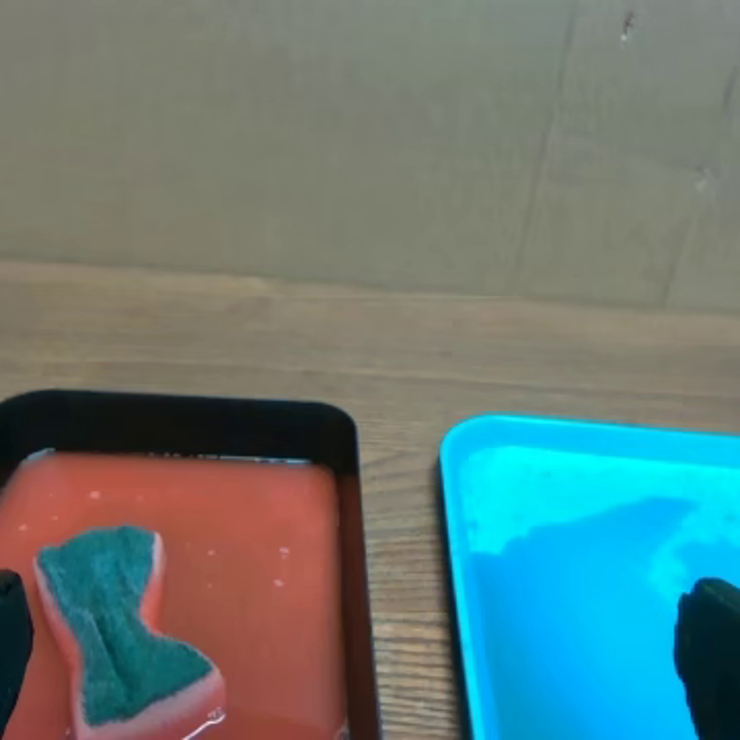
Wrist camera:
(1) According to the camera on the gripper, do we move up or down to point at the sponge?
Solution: Shift down.
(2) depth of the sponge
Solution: Estimated at 0.226 m.
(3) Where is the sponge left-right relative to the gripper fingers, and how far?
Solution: It's 0.071 m left.
